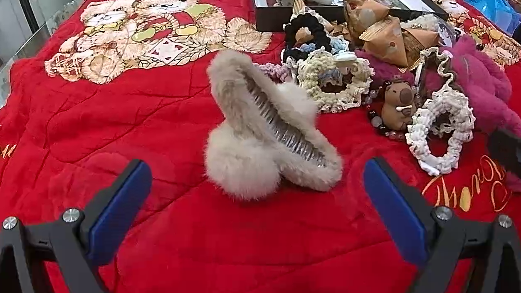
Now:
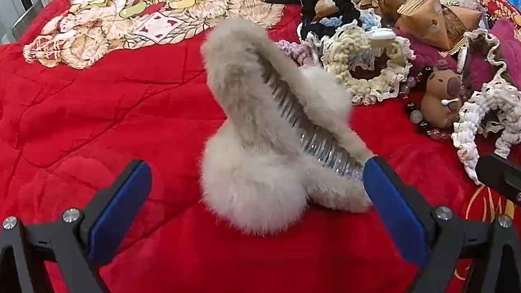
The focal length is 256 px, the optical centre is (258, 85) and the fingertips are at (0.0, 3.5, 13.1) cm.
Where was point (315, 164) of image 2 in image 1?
[286, 150]
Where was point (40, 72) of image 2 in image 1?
[63, 85]
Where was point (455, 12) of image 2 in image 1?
[414, 34]
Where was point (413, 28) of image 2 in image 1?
[374, 50]
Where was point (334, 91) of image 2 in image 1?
[303, 101]
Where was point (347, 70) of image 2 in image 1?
[318, 85]
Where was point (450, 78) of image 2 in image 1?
[402, 89]
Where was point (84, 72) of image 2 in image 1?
[104, 86]
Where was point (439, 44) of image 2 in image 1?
[397, 62]
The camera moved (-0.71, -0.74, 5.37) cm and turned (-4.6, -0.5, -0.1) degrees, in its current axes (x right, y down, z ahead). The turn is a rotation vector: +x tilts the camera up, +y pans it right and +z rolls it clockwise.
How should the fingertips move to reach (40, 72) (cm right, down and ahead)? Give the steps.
In image 1: (63, 85)
Lens distortion: too large to triangulate
Depth by eye ≈ 20.5 cm
Right of the camera ≈ -23.9 cm
Down from the camera ≈ -1.4 cm
Offset = (right, down, depth) - fingertips = (-23.9, -1.4, 20.5) - (0.0, 3.5, 13.1) = (-23.9, -4.9, 7.4) cm
Is that point where the fingertips would close? no
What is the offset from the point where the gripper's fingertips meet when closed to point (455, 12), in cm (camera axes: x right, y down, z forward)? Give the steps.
In image 1: (414, 34)
Lens distortion: too large to triangulate
Depth by eye ≈ 16.6 cm
Right of the camera ≈ 17.1 cm
Down from the camera ≈ -6.3 cm
Offset = (right, down, depth) - fingertips = (17.1, -6.3, 16.6) - (0.0, 3.5, 13.1) = (17.1, -9.8, 3.5) cm
Is that point where the fingertips would close? no
